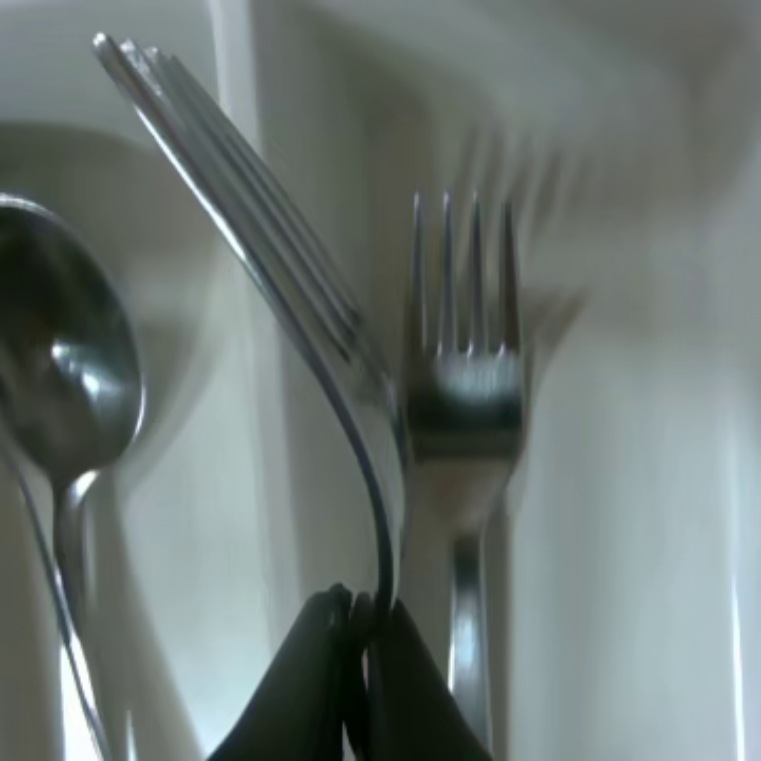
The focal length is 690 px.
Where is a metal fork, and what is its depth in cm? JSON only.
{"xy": [463, 368], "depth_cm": 15.4}
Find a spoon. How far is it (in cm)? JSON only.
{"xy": [30, 328], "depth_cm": 16.0}
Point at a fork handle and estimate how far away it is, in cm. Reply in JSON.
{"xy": [468, 679], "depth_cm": 15.7}
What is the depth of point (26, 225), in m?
0.16
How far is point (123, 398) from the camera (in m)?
0.16
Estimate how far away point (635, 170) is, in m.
0.15
